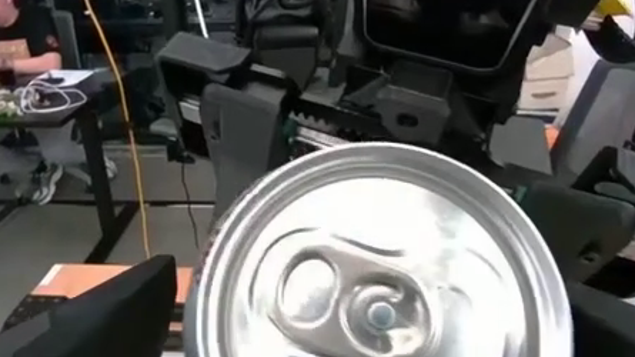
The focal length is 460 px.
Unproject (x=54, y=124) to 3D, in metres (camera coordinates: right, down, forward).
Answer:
(-0.950, -0.194, 1.606)

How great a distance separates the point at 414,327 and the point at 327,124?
9.5 cm

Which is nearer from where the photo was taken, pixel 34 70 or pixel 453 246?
pixel 453 246

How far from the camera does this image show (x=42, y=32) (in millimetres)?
2312

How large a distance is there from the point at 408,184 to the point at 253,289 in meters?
0.032

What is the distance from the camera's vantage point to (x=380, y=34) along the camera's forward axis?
0.450 ft

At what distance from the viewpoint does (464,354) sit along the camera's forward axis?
0.075m

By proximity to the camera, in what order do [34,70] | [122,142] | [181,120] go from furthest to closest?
[122,142], [34,70], [181,120]

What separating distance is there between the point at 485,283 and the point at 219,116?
9.9cm

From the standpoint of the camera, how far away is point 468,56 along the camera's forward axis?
0.445 ft

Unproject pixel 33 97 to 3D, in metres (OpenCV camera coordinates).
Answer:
(-1.103, -0.313, 1.719)

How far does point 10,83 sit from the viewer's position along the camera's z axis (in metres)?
1.896

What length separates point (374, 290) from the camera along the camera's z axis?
0.078 metres

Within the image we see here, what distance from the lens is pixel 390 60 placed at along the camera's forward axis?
0.146 meters

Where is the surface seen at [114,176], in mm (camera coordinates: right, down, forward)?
(-1204, -12, 2659)

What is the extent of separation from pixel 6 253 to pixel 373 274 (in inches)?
98.99

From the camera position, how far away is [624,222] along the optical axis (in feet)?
0.403

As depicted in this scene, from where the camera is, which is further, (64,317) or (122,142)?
(122,142)

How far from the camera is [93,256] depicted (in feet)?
6.697

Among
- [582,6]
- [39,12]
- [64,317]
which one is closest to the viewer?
[64,317]

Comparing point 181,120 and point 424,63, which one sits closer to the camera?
point 424,63

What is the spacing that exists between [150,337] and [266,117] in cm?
7.8
